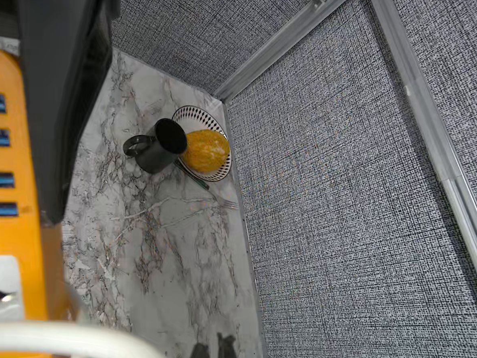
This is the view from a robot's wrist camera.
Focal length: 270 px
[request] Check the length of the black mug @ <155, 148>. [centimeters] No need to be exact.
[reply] 12
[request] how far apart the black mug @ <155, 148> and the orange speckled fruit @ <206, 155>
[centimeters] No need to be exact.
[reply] 15
